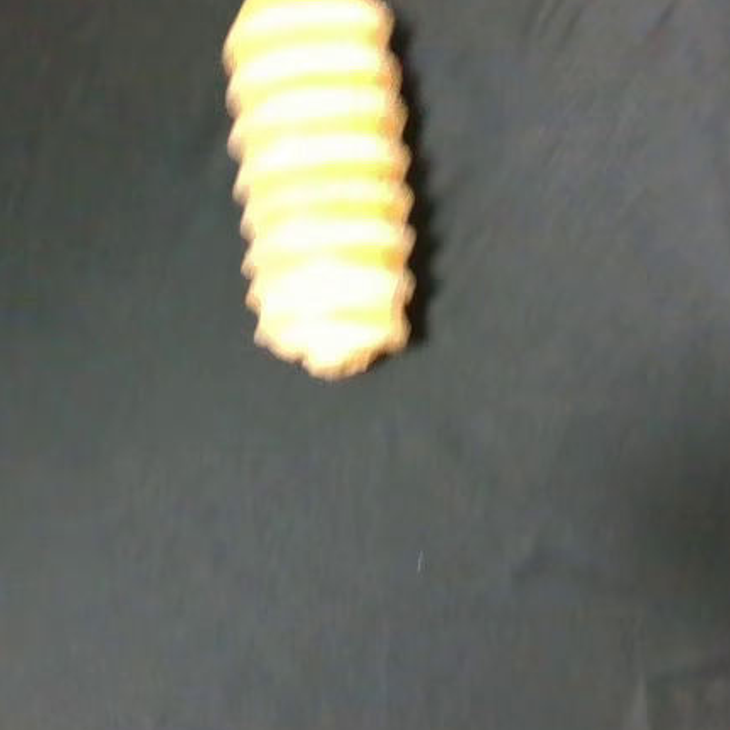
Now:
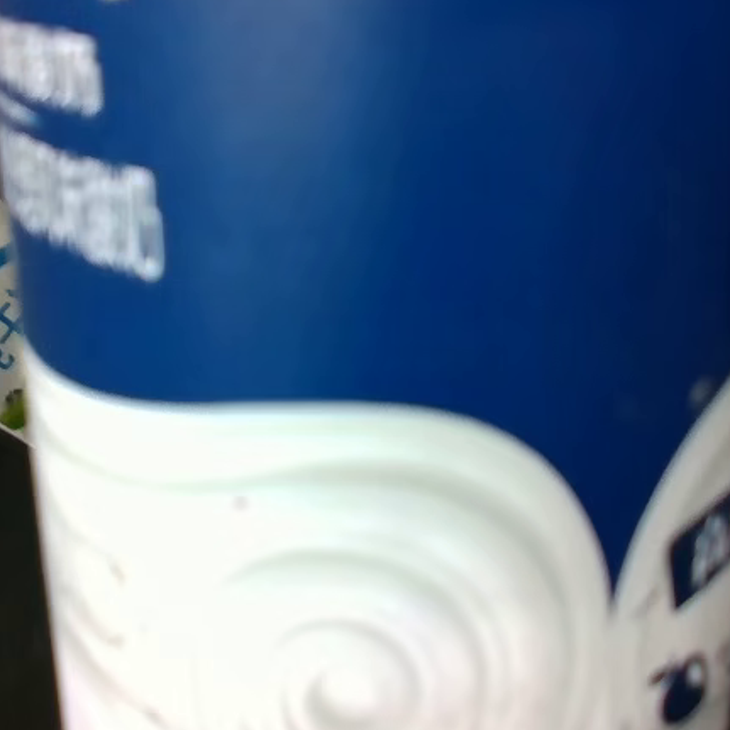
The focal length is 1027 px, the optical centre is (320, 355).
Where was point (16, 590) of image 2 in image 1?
out of view
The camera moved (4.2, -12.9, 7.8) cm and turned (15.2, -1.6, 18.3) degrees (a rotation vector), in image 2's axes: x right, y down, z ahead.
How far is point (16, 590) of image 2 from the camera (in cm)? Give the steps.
In image 1: out of view, so can't triangulate
Estimated depth ≈ 39.8 cm
